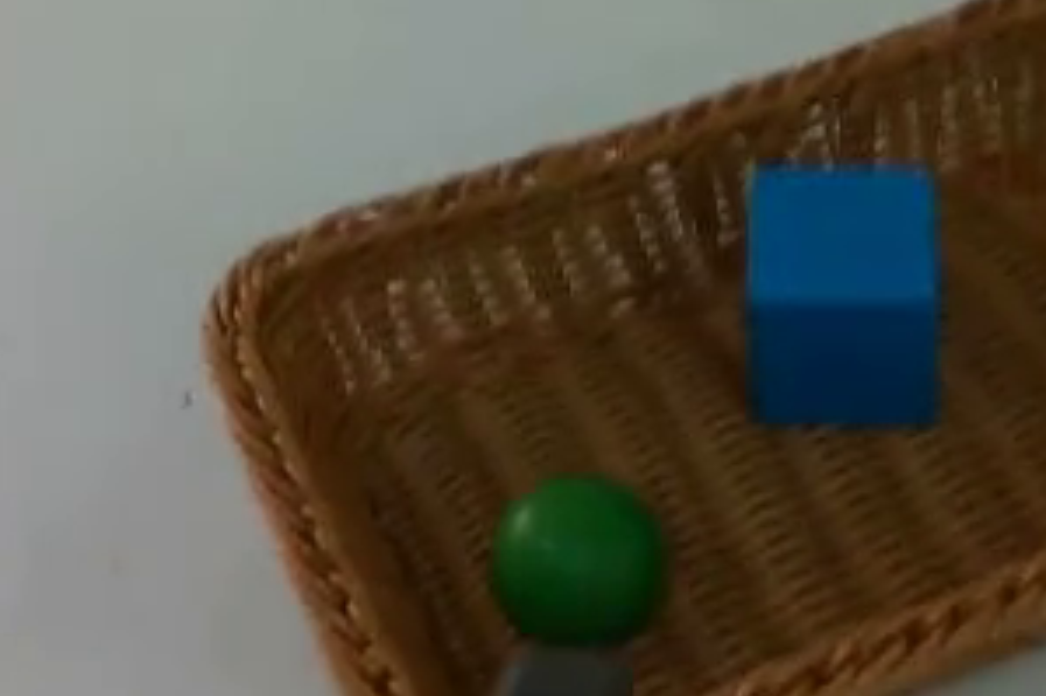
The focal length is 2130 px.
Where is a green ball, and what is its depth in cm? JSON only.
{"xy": [575, 543], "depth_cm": 52.7}
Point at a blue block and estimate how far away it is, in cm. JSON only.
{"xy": [848, 295], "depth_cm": 56.1}
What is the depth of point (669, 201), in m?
0.618
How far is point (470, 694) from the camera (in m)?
0.542
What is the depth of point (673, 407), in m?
0.604
